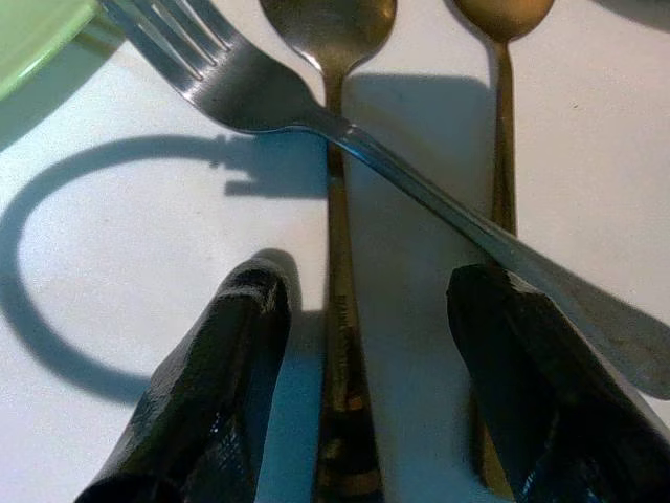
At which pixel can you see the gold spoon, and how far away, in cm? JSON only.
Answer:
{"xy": [503, 126], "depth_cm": 11.8}

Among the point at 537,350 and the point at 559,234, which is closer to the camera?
the point at 537,350

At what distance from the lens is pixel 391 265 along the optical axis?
0.104m

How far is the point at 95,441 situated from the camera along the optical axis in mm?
90

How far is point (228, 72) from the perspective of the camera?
0.111 m

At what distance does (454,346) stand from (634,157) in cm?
7.9

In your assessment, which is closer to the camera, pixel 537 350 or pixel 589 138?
pixel 537 350

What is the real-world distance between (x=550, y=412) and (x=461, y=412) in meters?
0.037

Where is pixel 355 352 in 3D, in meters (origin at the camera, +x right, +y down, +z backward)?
(0.004, 0.024, -0.096)

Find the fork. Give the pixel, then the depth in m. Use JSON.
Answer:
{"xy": [345, 137], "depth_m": 0.108}

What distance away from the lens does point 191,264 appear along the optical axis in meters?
0.100

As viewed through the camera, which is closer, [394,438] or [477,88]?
[394,438]

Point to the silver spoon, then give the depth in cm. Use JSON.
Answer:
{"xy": [333, 210], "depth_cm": 10.6}

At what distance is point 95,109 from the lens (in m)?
0.105

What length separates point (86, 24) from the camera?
0.332ft

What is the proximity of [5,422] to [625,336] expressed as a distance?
0.142 m

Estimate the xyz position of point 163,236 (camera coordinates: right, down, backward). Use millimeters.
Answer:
(-41, -3, -101)

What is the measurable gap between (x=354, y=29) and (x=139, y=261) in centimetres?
8.4

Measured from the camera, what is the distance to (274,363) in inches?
3.59

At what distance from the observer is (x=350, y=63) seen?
0.114m
